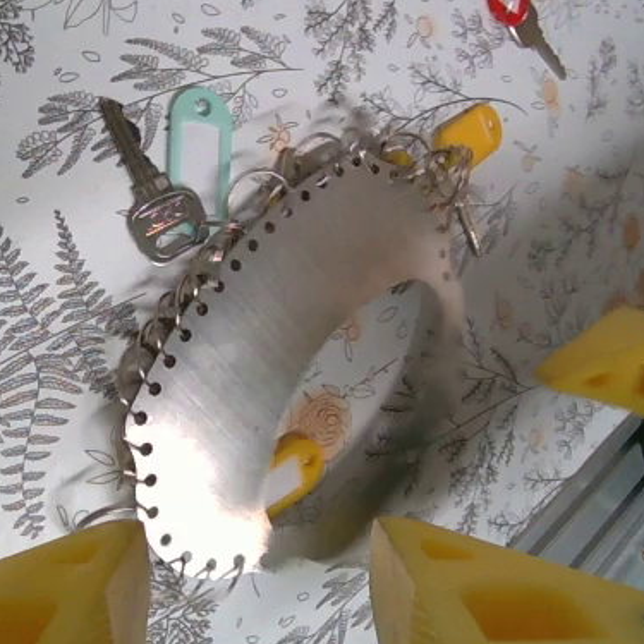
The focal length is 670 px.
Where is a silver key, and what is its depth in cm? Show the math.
Pixel: (167, 220)
Edge pixels: (98, 103), (185, 251)
Size in the image = sqrt((185 - 98)^2 + (251 - 103)^2) = 172 px
True size: about 5.3 cm
Depth = focal length * true size / size in the image = 670 * 5.3 / 172 = 20.6 cm
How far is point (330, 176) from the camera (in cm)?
24.6
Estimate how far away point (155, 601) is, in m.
0.215
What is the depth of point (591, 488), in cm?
36.4
